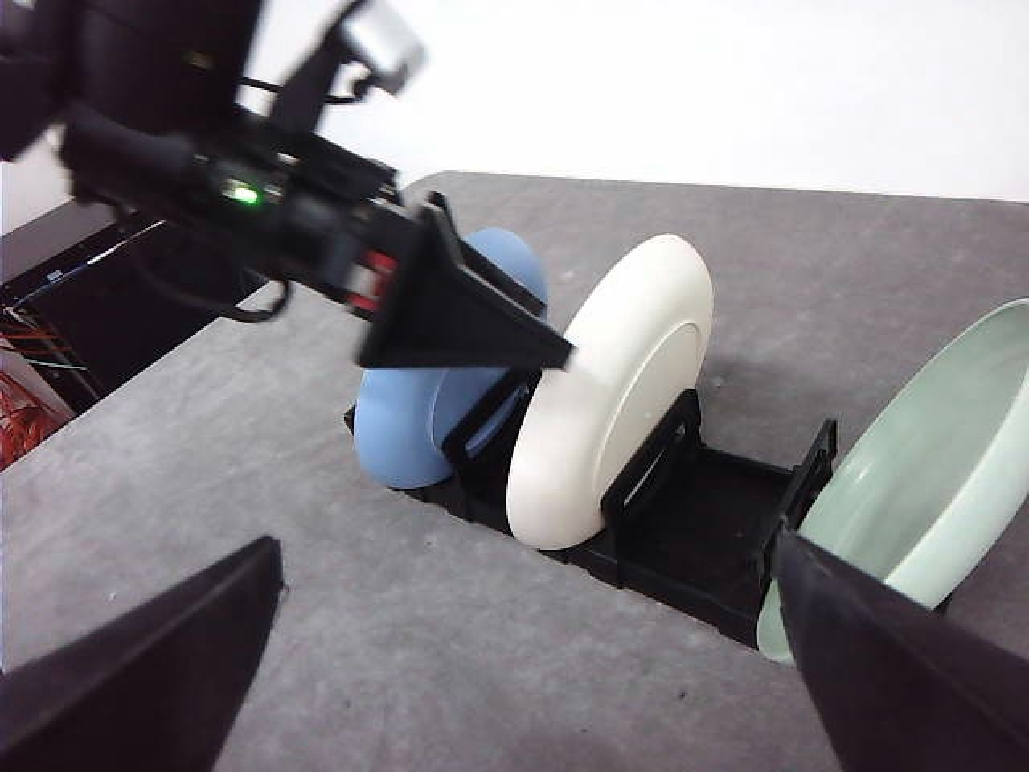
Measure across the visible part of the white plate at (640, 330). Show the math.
True span: about 18.4 cm
Edges: (515, 537), (697, 252)
Span in the image = sqrt((697 - 515)^2 + (537 - 252)^2) = 338 px
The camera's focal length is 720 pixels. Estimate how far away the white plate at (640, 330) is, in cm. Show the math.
Depth = focal length * true span / span in the image = 720 * 18.4 / 338 = 39.2 cm
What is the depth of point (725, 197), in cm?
78.9
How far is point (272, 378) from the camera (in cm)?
77.8
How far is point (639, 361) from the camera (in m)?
0.367
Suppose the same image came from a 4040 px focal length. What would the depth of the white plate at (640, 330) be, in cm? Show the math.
Depth = focal length * true span / span in the image = 4040 * 18.4 / 338 = 219.9 cm
